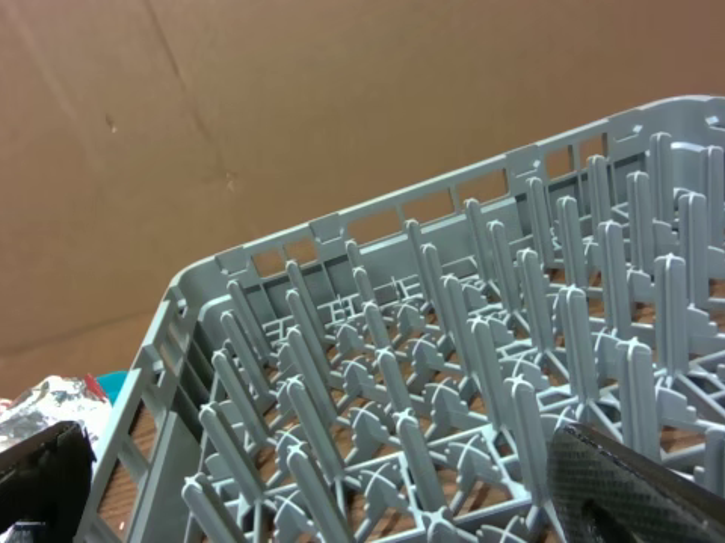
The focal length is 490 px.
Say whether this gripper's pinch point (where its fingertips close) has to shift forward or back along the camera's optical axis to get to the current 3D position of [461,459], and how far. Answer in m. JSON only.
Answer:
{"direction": "forward", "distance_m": 0.181}

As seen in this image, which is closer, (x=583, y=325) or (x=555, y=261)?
(x=583, y=325)

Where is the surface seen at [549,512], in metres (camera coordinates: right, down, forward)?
(0.090, 0.117, 0.246)

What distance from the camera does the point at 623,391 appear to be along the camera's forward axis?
0.234 m

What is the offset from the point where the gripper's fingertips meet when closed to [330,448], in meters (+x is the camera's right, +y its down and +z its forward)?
(-0.011, 0.069, 0.192)

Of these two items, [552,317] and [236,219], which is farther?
[236,219]

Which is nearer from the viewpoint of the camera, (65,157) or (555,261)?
(555,261)

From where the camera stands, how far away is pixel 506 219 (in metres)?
0.463

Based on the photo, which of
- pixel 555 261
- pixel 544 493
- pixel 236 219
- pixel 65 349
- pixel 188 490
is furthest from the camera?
pixel 65 349

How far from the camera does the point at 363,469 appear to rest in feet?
0.965

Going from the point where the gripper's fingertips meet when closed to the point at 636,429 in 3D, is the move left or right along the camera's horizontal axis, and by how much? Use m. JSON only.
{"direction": "right", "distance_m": 0.136}

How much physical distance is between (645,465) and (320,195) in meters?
0.539

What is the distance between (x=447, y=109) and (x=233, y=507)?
0.458 metres

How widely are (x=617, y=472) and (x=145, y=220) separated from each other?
609 mm

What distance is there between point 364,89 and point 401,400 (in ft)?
1.207

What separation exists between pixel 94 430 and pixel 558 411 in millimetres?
368

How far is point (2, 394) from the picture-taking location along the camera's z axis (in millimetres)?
692

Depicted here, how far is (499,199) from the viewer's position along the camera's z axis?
0.467 metres

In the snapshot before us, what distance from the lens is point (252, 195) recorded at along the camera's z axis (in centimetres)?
58.8

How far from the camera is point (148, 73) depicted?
52.3 cm

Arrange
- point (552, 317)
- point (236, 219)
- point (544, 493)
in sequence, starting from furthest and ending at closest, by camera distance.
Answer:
point (236, 219), point (552, 317), point (544, 493)

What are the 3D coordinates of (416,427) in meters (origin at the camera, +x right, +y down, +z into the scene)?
(0.025, 0.074, 0.235)

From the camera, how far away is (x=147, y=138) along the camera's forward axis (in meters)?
0.551

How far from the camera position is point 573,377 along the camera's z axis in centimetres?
29.4

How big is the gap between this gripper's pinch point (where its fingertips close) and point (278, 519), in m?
0.200

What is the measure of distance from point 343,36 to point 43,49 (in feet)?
1.085

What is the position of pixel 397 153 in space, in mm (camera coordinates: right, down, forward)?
(40, -139, 578)
